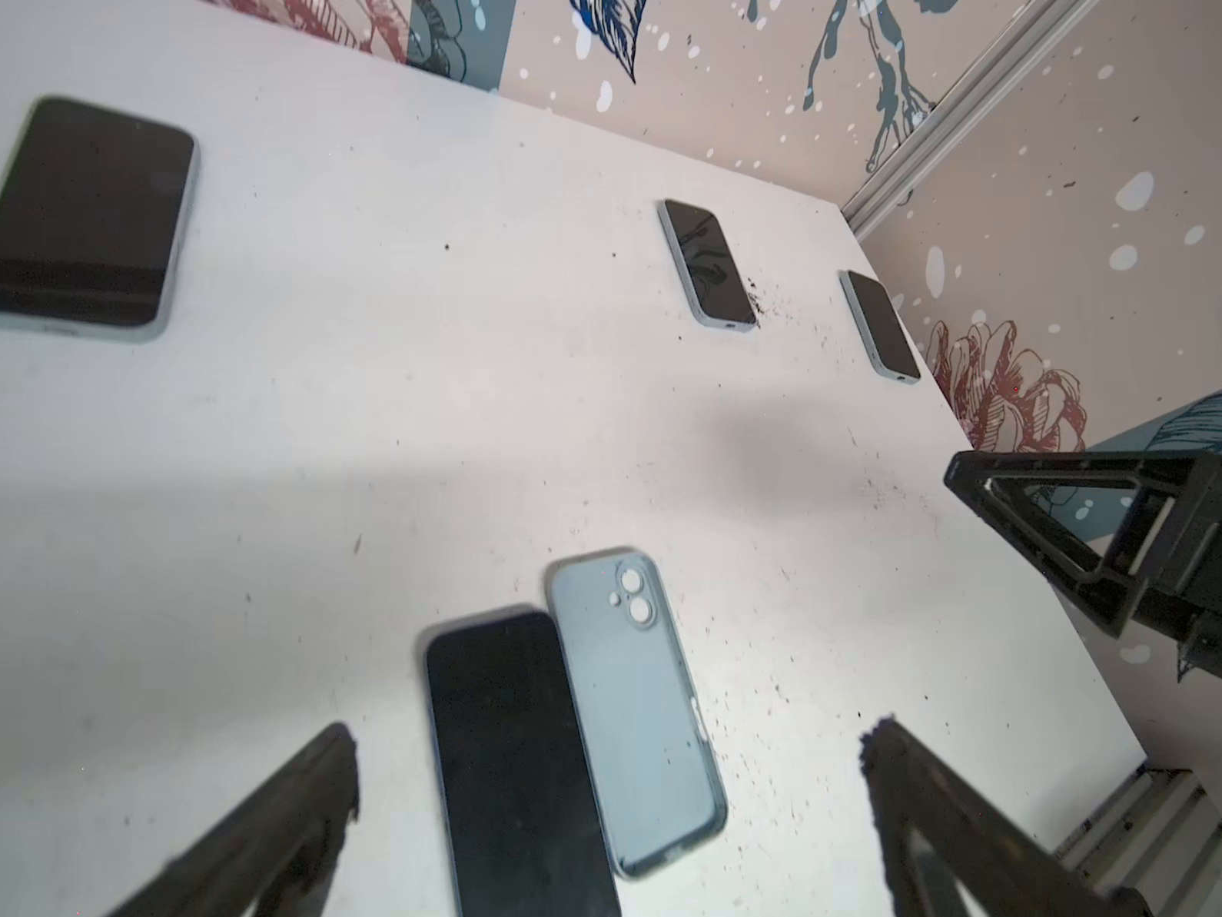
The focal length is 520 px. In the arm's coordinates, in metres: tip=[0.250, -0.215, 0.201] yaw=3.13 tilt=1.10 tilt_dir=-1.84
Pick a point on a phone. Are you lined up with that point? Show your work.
Phone: pixel (532, 869)
Spot straight below the gripper: (417, 787)
Error right in the picture ≈ 0.055 m
Error up in the picture ≈ -0.029 m
Picture right, in the arm's axes = (cos(yaw), sin(yaw)) = (cos(3.13), sin(3.13)) = (-1.000, 0.012)
Picture up, in the arm's axes = (-sin(yaw), cos(yaw)) = (-0.012, -1.000)
Move = error right * picture right + error up * picture up = 0.055 * (-1.000, 0.012) + (-0.029) * (-0.012, -1.000) = (-0.055, 0.030) m
Goal = tip + move = (0.250, -0.215) + (-0.055, 0.030) = (0.195, -0.185) m
Distance to move = sqrt((-0.055)^2 + 0.030^2) = 0.063 m
Lined up (within 0.02 m)? 0.063 >= 0.02, so no
